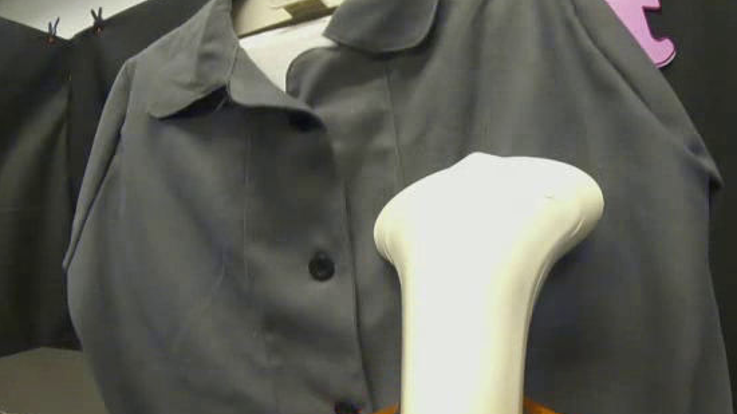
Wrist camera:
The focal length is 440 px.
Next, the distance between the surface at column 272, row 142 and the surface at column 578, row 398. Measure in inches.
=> 9.7
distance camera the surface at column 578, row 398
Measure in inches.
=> 7.7
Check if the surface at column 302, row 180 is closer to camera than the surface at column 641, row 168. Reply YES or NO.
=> NO
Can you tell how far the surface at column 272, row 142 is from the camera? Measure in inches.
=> 10.5
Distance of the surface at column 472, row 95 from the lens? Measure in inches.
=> 10.0
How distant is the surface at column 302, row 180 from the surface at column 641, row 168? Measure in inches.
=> 7.5
